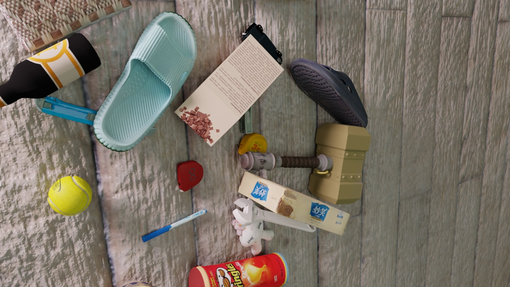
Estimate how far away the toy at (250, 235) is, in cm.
84.1
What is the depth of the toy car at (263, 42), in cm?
77.8
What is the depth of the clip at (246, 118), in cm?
78.7
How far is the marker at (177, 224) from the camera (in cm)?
74.9
